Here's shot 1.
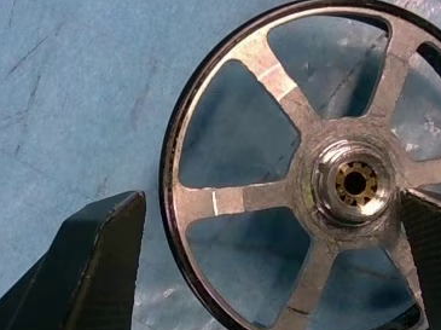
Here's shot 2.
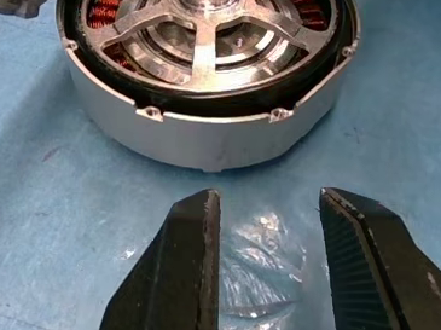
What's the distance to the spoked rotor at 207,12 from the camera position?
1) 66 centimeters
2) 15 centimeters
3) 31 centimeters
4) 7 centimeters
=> 2
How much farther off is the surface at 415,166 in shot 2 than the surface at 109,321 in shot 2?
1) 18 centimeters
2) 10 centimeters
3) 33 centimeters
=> 2
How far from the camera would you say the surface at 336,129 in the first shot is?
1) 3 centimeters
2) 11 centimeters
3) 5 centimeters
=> 2
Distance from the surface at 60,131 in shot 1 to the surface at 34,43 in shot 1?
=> 3 centimeters.
